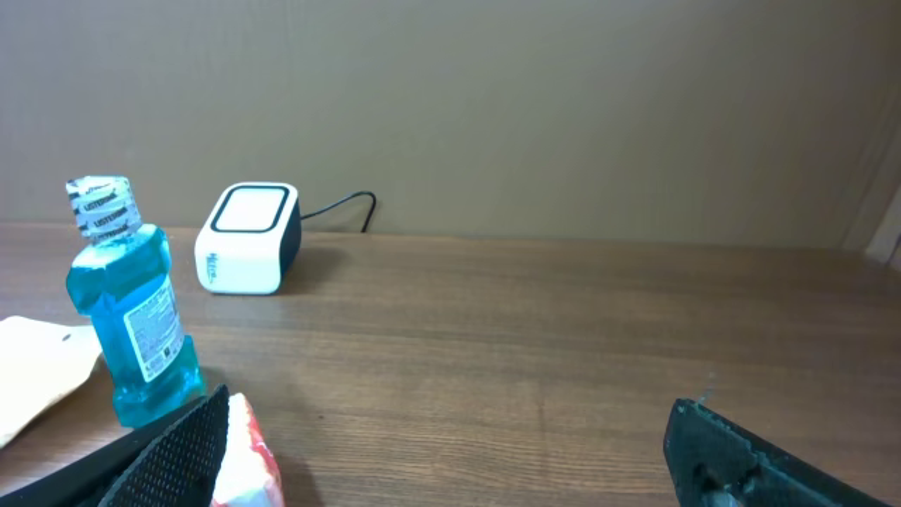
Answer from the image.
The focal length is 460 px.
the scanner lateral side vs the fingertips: left
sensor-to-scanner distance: 47.3 centimeters
